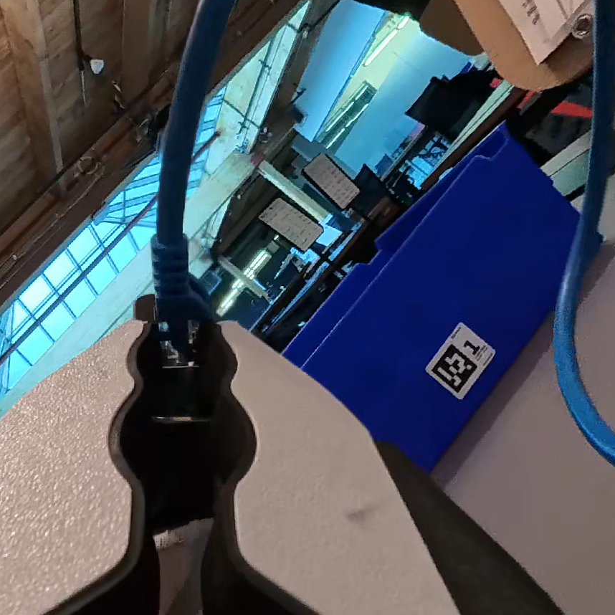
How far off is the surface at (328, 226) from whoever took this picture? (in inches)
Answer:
~195.6 inches
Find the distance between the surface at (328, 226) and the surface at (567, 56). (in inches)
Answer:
~178.7 inches
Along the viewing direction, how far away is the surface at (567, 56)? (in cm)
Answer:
~45.3 centimetres
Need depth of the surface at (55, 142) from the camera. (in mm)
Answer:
~4730 millimetres
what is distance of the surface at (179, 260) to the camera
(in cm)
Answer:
~12.2 centimetres
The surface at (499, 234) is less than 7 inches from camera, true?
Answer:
no
